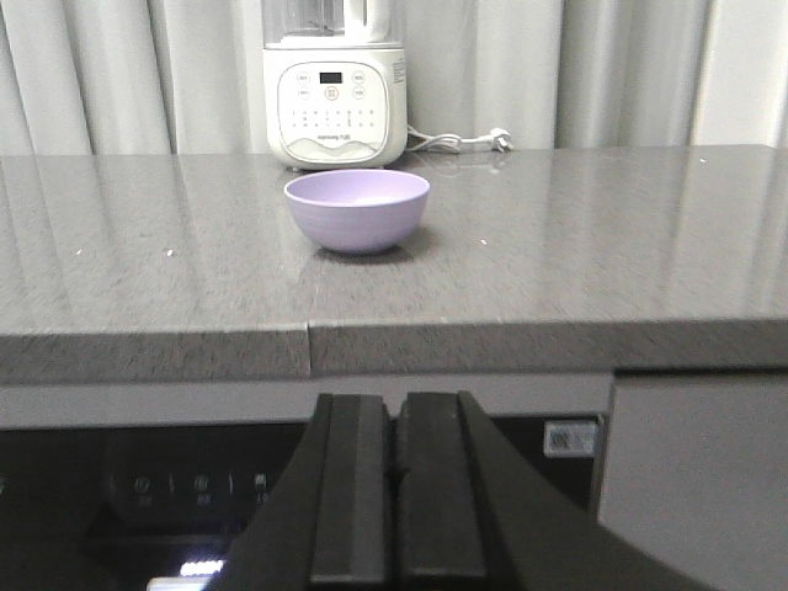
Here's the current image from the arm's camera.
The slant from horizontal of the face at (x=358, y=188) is 59 deg.
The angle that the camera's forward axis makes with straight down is 65 deg.
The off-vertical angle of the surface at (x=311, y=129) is 4 deg.
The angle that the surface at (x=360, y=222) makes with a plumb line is 18 deg.
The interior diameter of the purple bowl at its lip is 13 cm.
